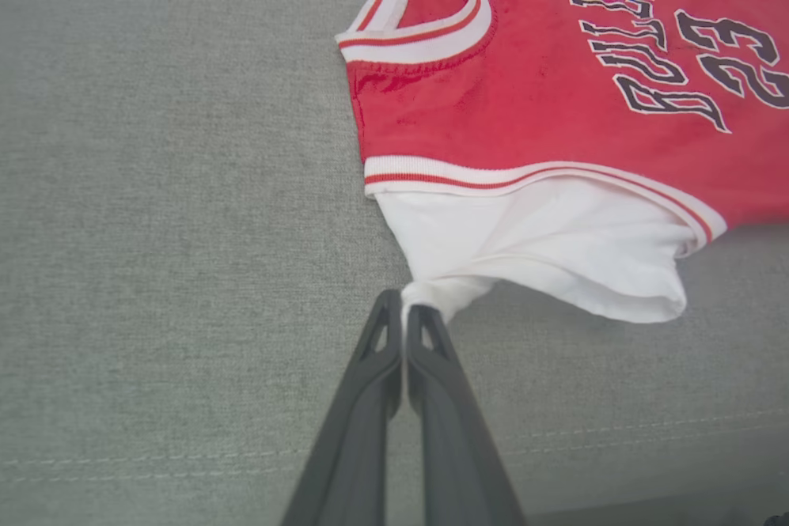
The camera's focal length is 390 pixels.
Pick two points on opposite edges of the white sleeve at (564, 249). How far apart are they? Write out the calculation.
Actual size: about 12.1 cm
Edge pixels: (402, 249), (682, 250)
Apparent size = sqrt((682 - 402)^2 + (250 - 249)^2) = 280 px
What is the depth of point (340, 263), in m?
0.164
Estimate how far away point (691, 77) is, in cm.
23.5
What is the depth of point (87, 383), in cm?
13.4
